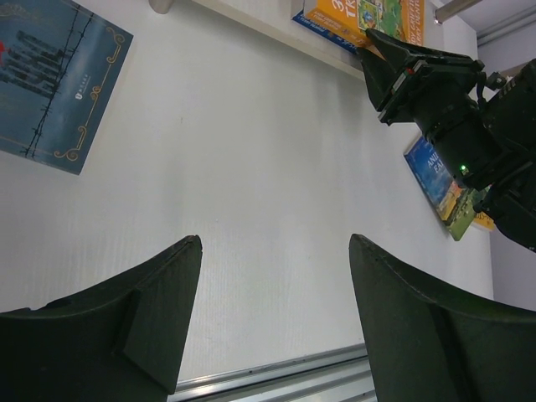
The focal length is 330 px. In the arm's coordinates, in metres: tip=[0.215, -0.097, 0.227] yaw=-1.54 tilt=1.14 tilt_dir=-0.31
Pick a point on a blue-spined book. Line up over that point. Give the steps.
Blue-spined book: pixel (62, 54)
Where the gripper would land: (150, 249)
Gap right in the image ≈ -0.090 m
Gap up in the image ≈ 0.165 m
Image right, in the arm's axes = (cos(yaw), sin(yaw)) = (cos(-1.54), sin(-1.54)) = (0.031, -1.000)
Image up, in the arm's axes = (-sin(yaw), cos(yaw)) = (1.000, 0.031)
Move = gap right · image right + gap up · image up = -0.090 · (0.031, -1.000) + 0.165 · (1.000, 0.031) = (0.162, 0.095) m
Goal = tip + move = (0.215, -0.097) + (0.162, 0.095) = (0.377, -0.002) m
Distance to move = √(0.162² + 0.095²) = 0.188 m
Lined up to begin with (within 0.02 m)? 0.188 ≥ 0.02, so no
